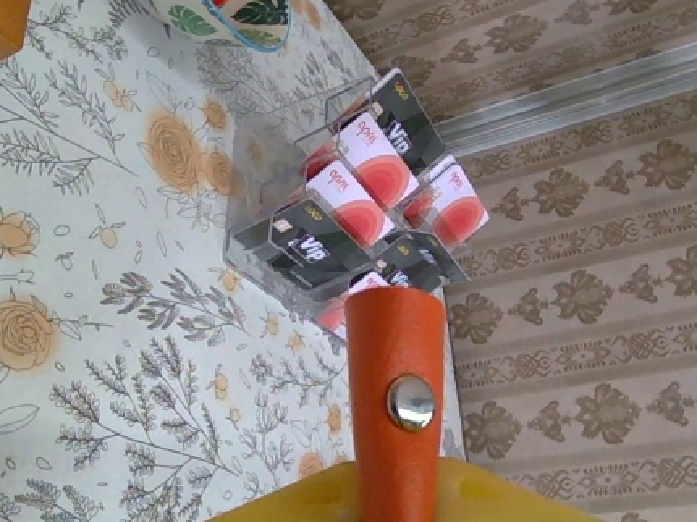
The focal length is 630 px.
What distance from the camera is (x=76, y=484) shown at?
0.249m

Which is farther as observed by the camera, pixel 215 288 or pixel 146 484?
pixel 215 288

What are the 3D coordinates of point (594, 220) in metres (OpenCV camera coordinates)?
(0.307, -0.050, 0.767)

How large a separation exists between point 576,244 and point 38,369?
2.176ft

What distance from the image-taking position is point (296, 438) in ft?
1.303

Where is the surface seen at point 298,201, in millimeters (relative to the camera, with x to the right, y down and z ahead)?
(-29, -35, 368)

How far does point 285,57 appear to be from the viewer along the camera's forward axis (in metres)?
0.510

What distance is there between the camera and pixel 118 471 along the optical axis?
0.877 feet

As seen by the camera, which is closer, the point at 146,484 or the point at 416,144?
the point at 146,484

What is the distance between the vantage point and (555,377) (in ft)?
2.409

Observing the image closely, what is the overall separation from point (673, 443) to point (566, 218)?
0.291m

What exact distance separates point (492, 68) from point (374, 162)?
0.434m

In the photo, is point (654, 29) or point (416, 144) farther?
point (654, 29)

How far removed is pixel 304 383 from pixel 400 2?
428mm

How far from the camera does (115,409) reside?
27.4cm

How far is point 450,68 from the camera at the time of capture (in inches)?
29.89

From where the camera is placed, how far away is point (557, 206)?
2.608 ft

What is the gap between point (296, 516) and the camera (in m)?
0.074

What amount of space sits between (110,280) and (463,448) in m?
0.518

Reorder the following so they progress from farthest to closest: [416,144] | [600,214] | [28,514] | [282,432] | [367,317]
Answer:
[600,214] > [416,144] > [282,432] > [28,514] > [367,317]

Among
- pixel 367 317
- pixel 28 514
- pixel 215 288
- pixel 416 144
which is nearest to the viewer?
pixel 367 317

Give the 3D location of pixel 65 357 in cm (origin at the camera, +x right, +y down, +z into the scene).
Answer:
(-11.2, 3.9, 25.7)

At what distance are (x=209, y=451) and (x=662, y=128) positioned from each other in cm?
68.9
